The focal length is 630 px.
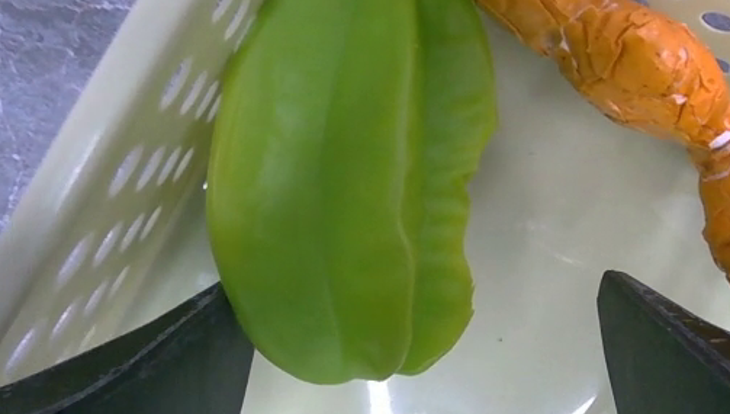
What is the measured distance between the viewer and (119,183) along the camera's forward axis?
9.8 cm

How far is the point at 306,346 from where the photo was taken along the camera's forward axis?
0.115 meters

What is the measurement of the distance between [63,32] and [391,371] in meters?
0.112

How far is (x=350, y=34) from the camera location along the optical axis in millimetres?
107

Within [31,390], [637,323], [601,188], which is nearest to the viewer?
[31,390]

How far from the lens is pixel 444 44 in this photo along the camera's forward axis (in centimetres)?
12.4

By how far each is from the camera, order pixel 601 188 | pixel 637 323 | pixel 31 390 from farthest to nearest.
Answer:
pixel 601 188, pixel 637 323, pixel 31 390

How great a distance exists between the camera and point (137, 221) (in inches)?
4.98

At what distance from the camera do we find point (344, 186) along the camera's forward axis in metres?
0.105

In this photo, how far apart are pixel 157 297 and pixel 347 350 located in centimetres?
6.9

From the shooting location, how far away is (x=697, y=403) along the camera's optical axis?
8.9 centimetres

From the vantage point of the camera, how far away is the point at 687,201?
7.19 inches

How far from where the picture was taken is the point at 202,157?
15.5 cm

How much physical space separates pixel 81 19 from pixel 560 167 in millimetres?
129

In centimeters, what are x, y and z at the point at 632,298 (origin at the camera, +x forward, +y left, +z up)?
(12.1, -5.4, -1.8)

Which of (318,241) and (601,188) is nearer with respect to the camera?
(318,241)

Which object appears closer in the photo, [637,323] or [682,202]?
[637,323]

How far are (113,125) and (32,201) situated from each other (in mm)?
13

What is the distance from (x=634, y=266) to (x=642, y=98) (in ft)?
0.252

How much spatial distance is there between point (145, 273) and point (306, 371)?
0.063 m

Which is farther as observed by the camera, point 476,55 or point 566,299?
point 566,299

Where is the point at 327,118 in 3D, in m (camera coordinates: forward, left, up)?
(0.104, 0.006, 0.014)

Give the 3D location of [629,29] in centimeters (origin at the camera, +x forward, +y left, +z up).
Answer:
(11.7, -5.1, 3.4)
